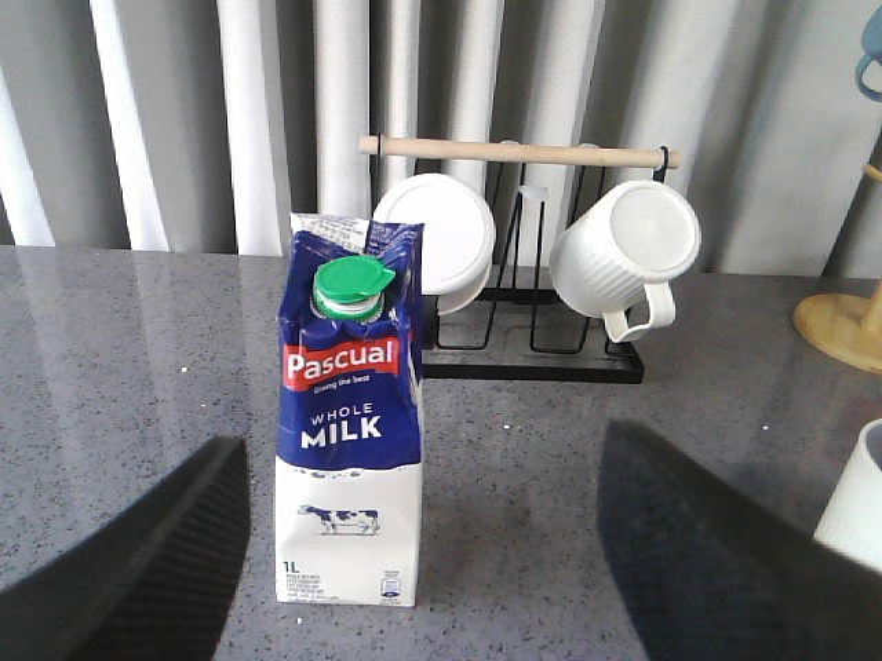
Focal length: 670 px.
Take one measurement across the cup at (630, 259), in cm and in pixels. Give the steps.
Actual size ≈ 11.5 cm
Endpoints: (588, 315), (680, 195)
Size in pixels = √((680 - 588)² + (315 - 195)²) = 151 px
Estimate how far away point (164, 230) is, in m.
0.67
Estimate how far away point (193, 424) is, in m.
0.48
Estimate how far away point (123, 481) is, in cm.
43.3
